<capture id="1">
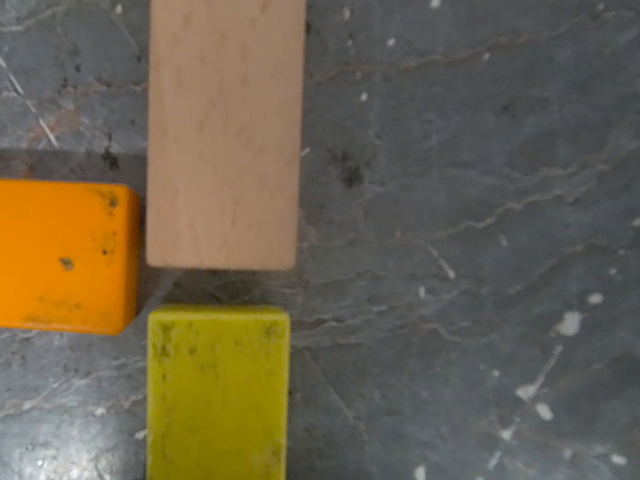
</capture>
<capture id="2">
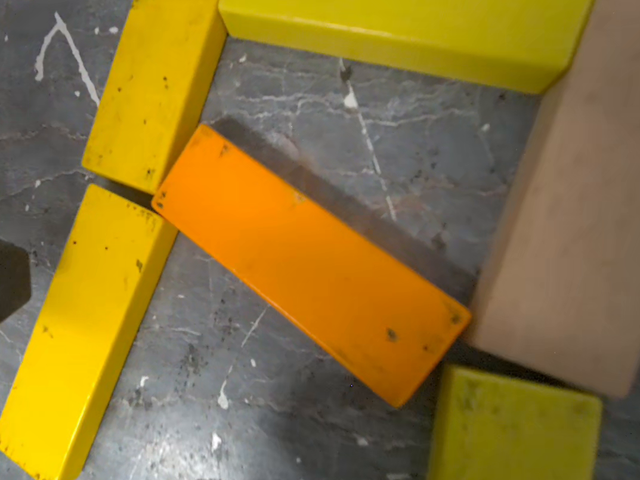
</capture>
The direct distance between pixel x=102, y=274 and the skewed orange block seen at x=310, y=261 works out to 0.065 meters.
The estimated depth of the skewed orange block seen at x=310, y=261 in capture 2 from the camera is 0.111 meters.
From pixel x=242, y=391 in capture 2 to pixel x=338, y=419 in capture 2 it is 0.029 meters.
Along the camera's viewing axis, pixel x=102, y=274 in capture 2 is 0.113 meters out.
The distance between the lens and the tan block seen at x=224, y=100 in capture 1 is 0.077 meters.
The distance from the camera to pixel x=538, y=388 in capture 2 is 0.104 meters.
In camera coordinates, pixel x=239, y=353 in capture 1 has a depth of 0.077 meters.
